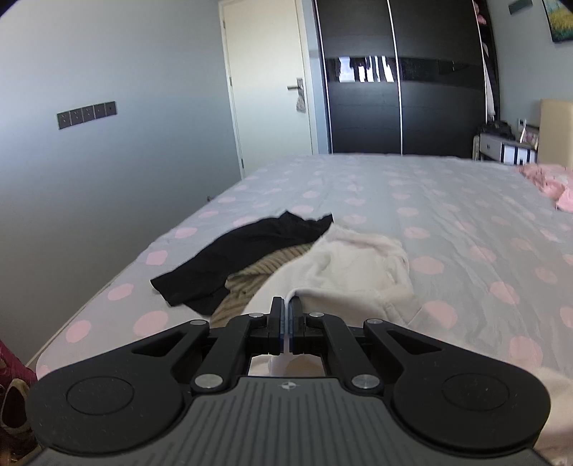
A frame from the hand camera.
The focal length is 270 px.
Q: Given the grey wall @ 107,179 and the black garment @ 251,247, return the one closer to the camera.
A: black garment
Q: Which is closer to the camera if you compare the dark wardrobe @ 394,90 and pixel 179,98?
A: pixel 179,98
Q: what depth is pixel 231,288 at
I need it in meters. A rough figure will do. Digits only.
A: 0.4
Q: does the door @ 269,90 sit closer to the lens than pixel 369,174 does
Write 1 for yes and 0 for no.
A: 0
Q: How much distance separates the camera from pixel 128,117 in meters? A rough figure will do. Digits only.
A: 1.3
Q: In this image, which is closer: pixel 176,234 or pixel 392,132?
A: pixel 176,234
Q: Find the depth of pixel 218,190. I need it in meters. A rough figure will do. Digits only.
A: 2.4
